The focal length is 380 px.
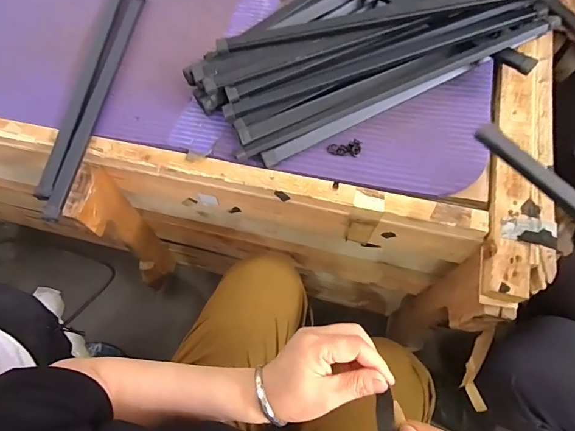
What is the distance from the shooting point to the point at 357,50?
57.3 cm

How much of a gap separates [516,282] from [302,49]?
0.407 m

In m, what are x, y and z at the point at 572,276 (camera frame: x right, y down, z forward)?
(0.377, 0.084, 0.542)

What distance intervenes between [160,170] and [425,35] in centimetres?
42.2

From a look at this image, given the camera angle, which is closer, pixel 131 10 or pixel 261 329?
pixel 261 329

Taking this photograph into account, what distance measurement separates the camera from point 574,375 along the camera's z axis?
0.469 m

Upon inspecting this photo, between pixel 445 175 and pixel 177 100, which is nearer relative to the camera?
pixel 445 175

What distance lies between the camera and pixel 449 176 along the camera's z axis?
518 mm

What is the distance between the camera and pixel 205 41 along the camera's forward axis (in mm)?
654

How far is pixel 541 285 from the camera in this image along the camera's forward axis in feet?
1.539

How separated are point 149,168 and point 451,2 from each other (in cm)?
48.7

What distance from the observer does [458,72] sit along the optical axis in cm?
58.4

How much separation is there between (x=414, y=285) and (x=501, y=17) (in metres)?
0.424

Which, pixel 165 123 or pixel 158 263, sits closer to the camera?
pixel 165 123

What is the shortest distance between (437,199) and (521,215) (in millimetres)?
98

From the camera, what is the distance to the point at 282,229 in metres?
0.693

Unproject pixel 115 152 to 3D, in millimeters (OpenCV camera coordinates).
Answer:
(-253, -91, 546)

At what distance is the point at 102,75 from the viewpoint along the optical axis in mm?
602

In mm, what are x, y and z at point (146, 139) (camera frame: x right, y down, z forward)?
(-207, -108, 549)

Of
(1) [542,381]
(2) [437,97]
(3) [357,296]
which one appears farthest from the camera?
(3) [357,296]

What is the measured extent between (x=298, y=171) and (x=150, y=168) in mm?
212

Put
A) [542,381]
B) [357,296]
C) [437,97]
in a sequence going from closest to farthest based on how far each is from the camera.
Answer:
[542,381]
[437,97]
[357,296]

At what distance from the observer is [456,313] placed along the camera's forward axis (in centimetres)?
55.1
